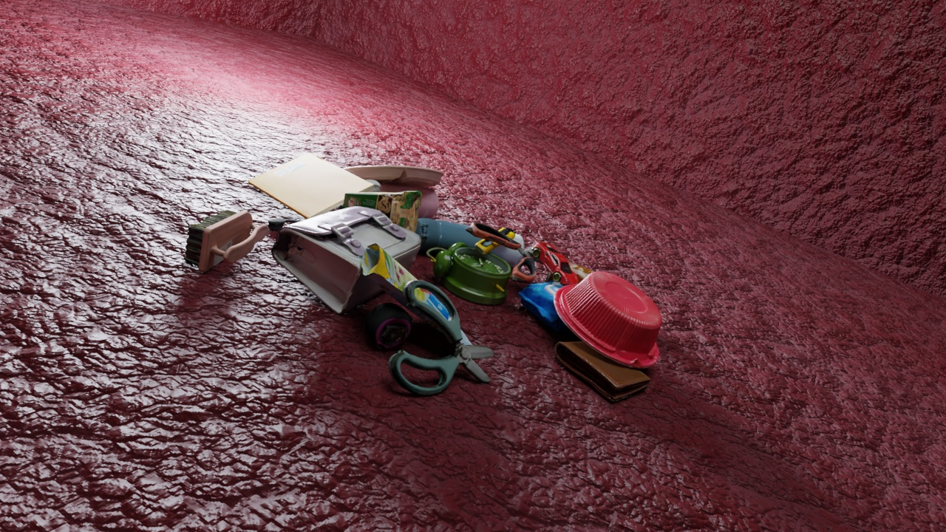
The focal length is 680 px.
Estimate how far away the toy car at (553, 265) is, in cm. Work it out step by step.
Edge pixels: (539, 241), (569, 284)
Real size across the line of sight ≈ 9.0 cm
Size in the image = sqrt((569 - 539)^2 + (284 - 241)^2) = 52 px
Distance from the camera = focal length * real size / size in the image = 680 * 9.0 / 52 = 117.7 cm
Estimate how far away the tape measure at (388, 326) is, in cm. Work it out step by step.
Edge pixels: (388, 303), (388, 350)
Real size across the line of sight ≈ 6.2 cm
Size in the image = 350 - 303 = 47 px
Distance from the camera = focal length * real size / size in the image = 680 * 6.2 / 47 = 89.7 cm
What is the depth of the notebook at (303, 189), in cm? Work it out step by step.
Edge pixels: (249, 180), (372, 186)
Real size across the line of sight ≈ 22.8 cm
Size in the image = sqrt((372 - 249)^2 + (186 - 180)^2) = 123 px
Distance from the camera = focal length * real size / size in the image = 680 * 22.8 / 123 = 126.0 cm
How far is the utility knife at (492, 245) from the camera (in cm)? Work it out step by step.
Edge pixels: (479, 249), (513, 230)
Real size across the line of sight ≈ 6.9 cm
Size in the image = sqrt((513 - 479)^2 + (249 - 230)^2) = 39 px
Distance from the camera = focal length * real size / size in the image = 680 * 6.9 / 39 = 120.3 cm
